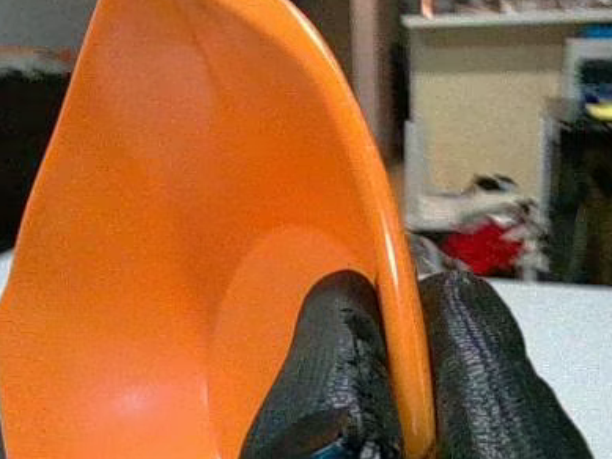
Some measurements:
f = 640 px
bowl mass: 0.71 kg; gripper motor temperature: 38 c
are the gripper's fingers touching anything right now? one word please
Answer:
yes
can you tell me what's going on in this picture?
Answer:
two black gripper fingers are pinching the rim of an orange bowl, with a white surface and a blurry, cluttered room behind it.
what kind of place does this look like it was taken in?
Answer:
a cluttered indoor room
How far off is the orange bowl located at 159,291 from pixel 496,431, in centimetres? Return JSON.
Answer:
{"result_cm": 14.2}
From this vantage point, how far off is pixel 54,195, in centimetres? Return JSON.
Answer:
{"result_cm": 17.7}
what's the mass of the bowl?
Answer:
0.71 kg
